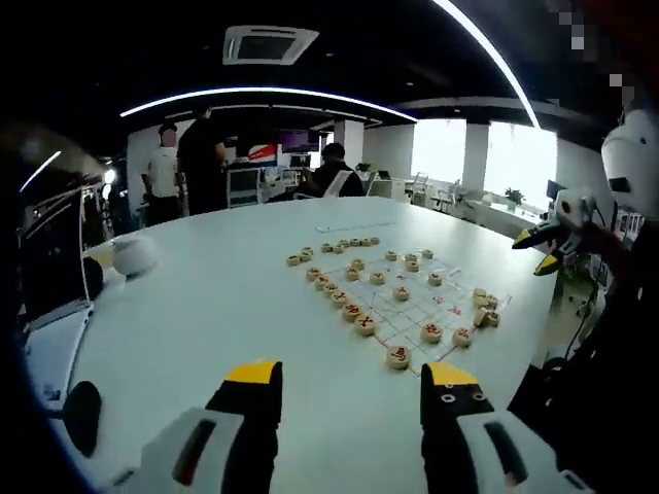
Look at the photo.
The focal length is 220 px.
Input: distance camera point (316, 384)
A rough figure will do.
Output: Roughly 187 mm.
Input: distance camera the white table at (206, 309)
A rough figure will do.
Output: Roughly 271 mm.
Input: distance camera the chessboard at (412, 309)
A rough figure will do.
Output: Roughly 304 mm.
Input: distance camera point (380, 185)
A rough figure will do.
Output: Roughly 4017 mm.
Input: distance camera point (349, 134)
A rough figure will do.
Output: Roughly 5486 mm.
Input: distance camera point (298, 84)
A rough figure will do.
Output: Roughly 2919 mm.
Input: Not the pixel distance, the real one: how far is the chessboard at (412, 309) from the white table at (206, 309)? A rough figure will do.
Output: 308 mm
